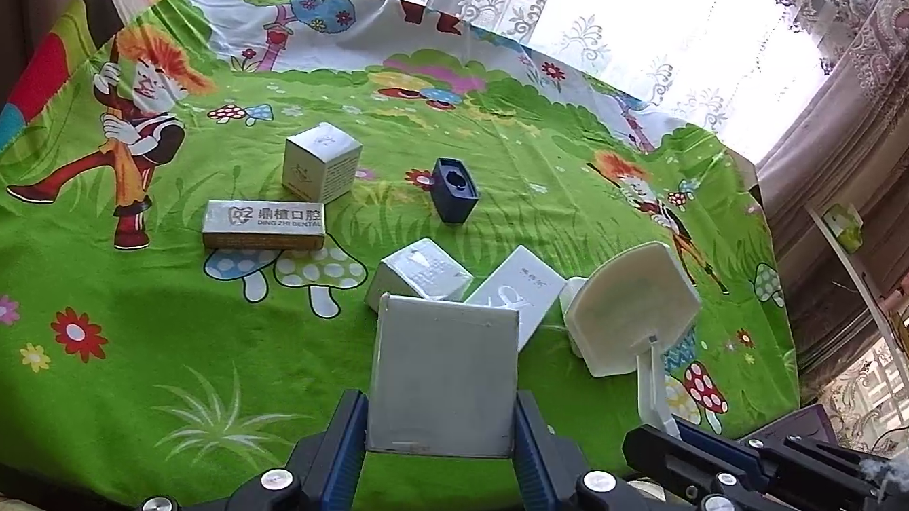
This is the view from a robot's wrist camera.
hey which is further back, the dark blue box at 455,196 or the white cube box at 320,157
dark blue box

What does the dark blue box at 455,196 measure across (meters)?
0.035

